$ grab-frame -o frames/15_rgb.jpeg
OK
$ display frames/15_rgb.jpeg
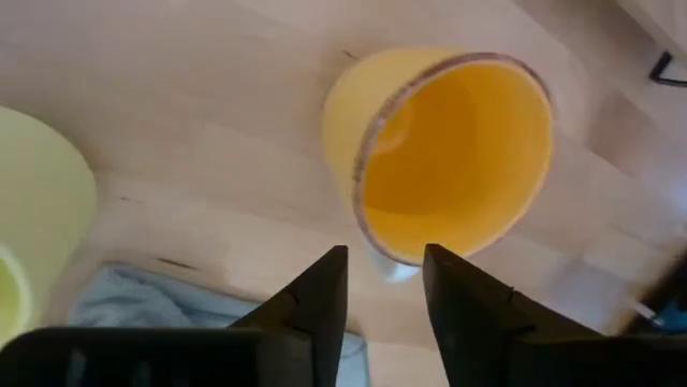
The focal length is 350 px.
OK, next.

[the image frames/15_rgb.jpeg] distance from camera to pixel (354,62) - 19.3cm
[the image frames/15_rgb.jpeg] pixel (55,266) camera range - 12.7cm
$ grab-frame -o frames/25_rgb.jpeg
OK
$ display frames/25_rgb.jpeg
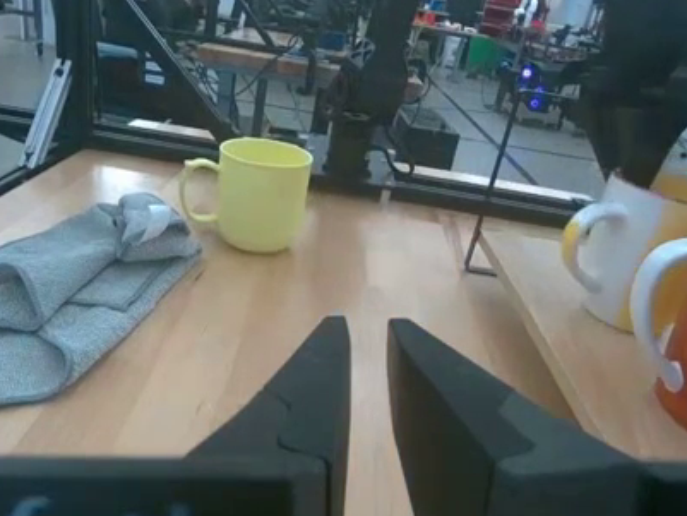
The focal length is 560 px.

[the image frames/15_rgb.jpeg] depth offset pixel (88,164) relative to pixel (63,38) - 2.6cm
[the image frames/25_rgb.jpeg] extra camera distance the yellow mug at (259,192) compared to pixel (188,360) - 11.8cm
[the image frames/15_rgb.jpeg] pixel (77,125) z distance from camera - 16.4cm
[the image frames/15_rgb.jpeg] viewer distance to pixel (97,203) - 18.4cm
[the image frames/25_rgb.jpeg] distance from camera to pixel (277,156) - 53.3cm
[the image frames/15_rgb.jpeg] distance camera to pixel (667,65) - 27.0cm
